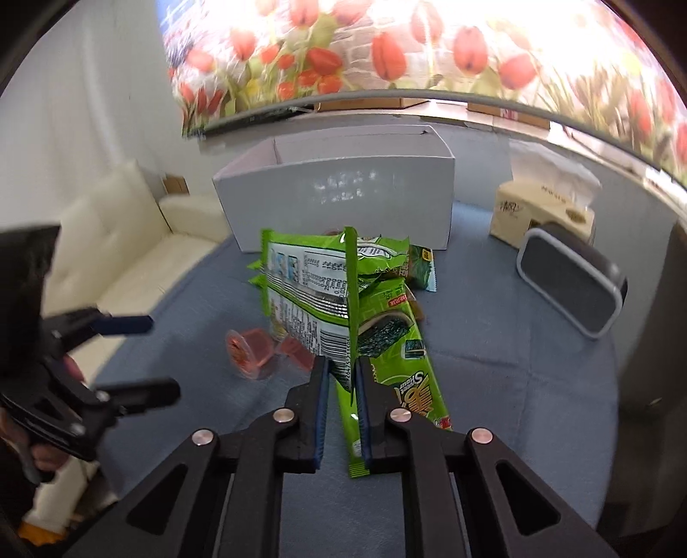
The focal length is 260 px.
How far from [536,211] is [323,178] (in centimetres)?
25.3

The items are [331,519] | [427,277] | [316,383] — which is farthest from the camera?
[427,277]

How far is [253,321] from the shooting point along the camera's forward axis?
269 mm

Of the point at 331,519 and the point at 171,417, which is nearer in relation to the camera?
the point at 331,519

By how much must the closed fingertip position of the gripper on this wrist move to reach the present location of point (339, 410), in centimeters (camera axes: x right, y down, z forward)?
(-0.1, 5.2, 6.2)

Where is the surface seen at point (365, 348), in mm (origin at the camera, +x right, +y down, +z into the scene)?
(20, 39, 196)

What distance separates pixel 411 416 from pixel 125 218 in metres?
1.341

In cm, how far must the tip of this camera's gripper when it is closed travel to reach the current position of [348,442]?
7.6

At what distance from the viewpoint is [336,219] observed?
0.995ft

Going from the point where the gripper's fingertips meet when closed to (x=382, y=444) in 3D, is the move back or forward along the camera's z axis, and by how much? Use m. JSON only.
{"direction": "back", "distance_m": 0.059}

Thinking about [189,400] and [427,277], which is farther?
[427,277]

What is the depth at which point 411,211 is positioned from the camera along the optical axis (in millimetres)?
278

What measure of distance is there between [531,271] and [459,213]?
16.7 centimetres

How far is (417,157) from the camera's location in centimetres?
23.2

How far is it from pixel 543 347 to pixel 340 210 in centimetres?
26.2

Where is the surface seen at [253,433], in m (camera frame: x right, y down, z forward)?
(-0.026, 0.041, 0.069)

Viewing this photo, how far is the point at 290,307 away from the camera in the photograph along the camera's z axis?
15.0cm

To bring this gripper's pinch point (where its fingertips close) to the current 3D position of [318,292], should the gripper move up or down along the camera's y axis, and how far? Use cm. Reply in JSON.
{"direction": "up", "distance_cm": 3.8}

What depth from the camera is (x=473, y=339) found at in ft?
0.709

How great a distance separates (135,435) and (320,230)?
32.1cm

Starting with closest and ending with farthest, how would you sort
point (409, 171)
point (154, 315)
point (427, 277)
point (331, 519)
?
1. point (331, 519)
2. point (409, 171)
3. point (427, 277)
4. point (154, 315)

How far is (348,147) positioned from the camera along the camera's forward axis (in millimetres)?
410

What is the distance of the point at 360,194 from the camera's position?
0.274 meters

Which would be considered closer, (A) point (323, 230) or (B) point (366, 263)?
(B) point (366, 263)

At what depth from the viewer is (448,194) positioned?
253mm

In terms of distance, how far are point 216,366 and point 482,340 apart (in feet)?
0.835

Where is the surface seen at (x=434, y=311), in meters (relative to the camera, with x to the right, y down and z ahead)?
(0.093, 0.015, 0.245)
